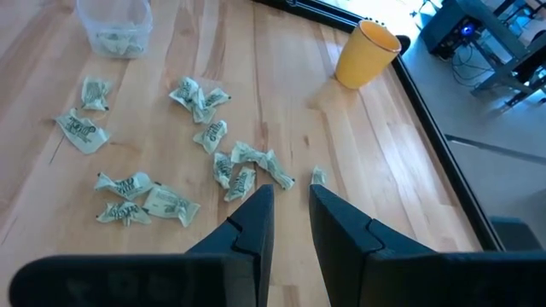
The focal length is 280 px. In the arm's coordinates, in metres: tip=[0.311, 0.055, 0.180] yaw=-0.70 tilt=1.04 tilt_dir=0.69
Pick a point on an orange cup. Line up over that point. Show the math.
Orange cup: pixel (372, 47)
Going straight down, the gripper lands at: (220, 294)
Offset right in the picture ~ 0.197 m
Offset up in the picture ~ 0.364 m
Picture right, in the arm's axes = (cos(yaw), sin(yaw)) = (cos(-0.70), sin(-0.70)) = (0.765, -0.644)
Picture up, in the arm's axes = (-sin(yaw), cos(yaw)) = (0.644, 0.765)
Move = offset right * picture right + offset up * picture up = 0.197 * (0.765, -0.644) + 0.364 * (0.644, 0.765) = (0.385, 0.152) m
Target = tip + move = (0.311, 0.055) + (0.385, 0.152) = (0.696, 0.207) m
Length of the move = sqrt(0.385**2 + 0.152**2) = 0.414 m
Already lined up (within 0.02 m)? 0.414 >= 0.02, so no
